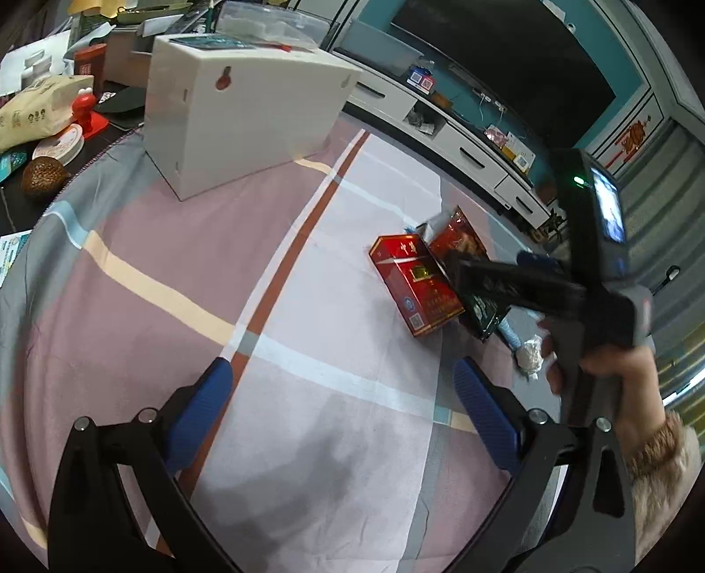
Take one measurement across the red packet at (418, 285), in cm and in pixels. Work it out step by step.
True size ≈ 9.0 cm
Opposite edges: (390, 235), (440, 325)
Apparent size = √((440 - 390)² + (325 - 235)²) = 103 px
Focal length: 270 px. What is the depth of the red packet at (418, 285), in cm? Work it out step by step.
Distance from the camera = focal length × true size / apparent size = 270 × 9.0 / 103 = 23.6 cm
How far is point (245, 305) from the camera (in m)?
0.17
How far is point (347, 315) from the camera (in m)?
0.20
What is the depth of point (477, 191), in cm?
177.0
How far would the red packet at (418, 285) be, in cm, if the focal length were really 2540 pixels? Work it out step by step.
Distance from the camera = focal length × true size / apparent size = 2540 × 9.0 / 103 = 221.9 cm
